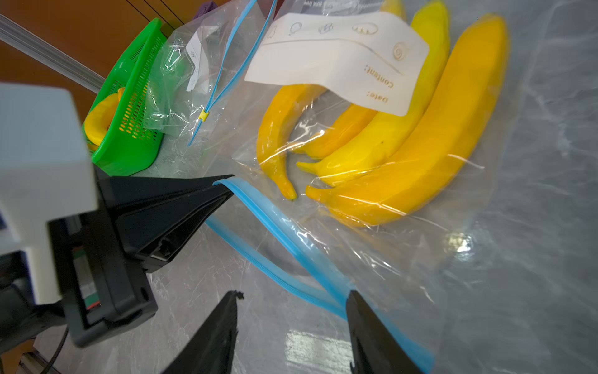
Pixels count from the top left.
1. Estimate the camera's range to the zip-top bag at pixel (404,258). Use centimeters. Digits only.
15.2
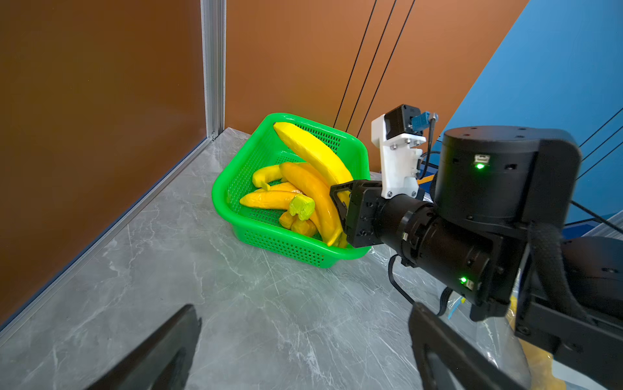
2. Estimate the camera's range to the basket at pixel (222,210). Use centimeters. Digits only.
30.1
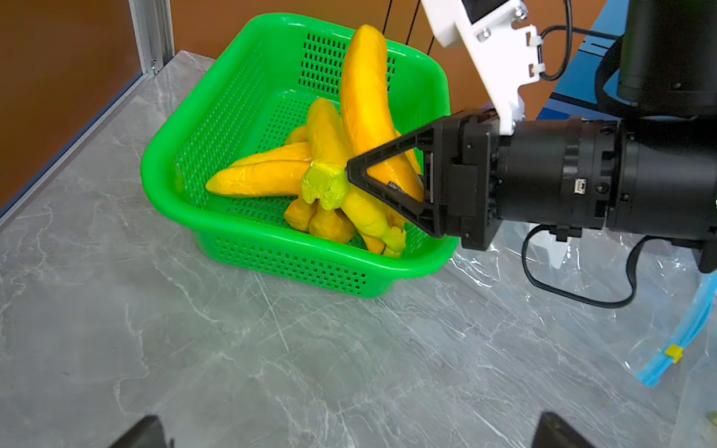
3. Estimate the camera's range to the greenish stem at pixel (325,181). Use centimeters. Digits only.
28.5
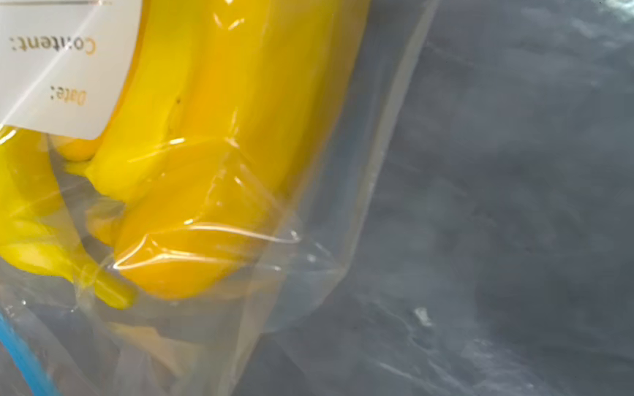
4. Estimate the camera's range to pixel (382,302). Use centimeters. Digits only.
15.6
